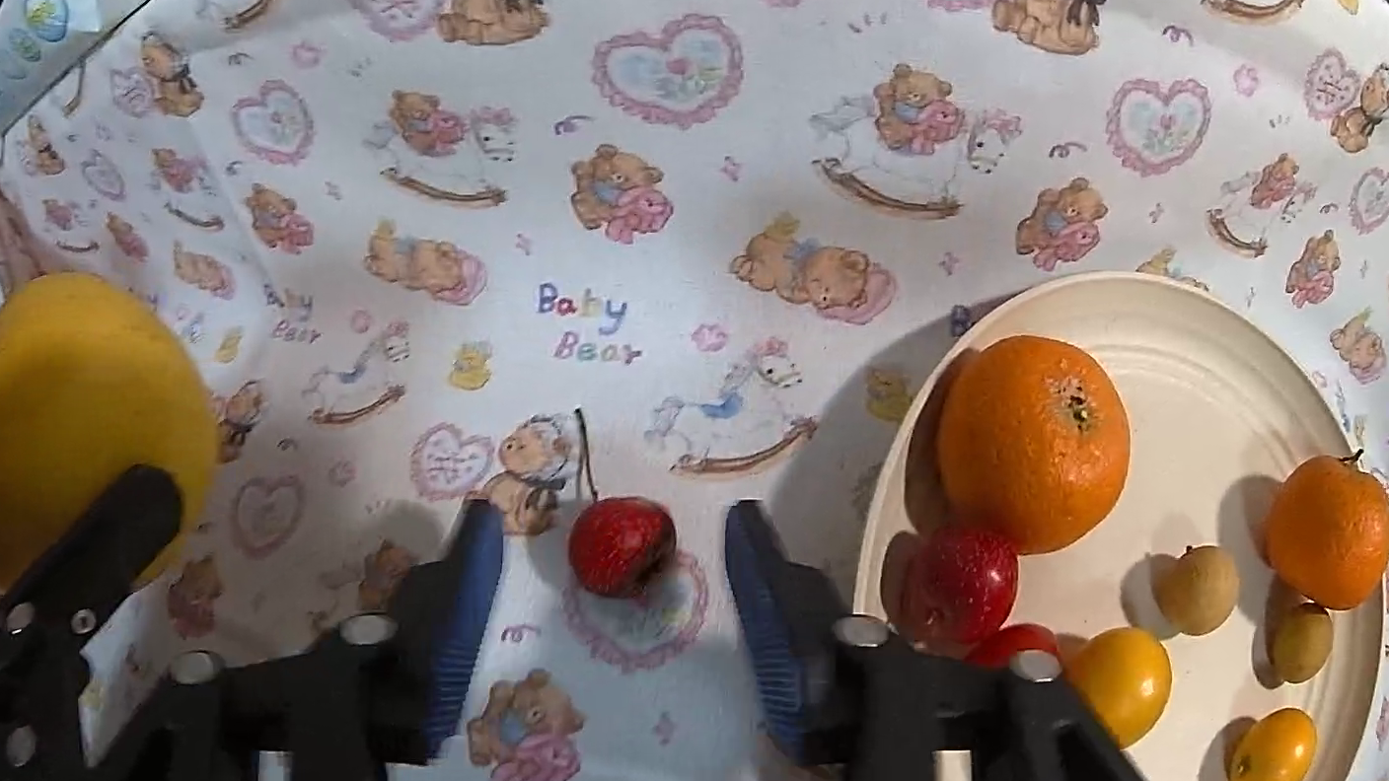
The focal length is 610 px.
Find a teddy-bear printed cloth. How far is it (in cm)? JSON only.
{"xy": [665, 138], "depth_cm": 15.1}
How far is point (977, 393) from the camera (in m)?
0.115
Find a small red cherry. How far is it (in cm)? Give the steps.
Position in the image: (621, 547)
Edge pixels: (566, 547), (676, 547)
Apparent size = 676 - 566 = 110 px
Physical size ≈ 2.6 cm
Depth = focal length · physical size / apparent size = 610 · 2.6 / 110 = 14.4 cm
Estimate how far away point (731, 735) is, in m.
0.120
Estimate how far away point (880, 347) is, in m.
0.170
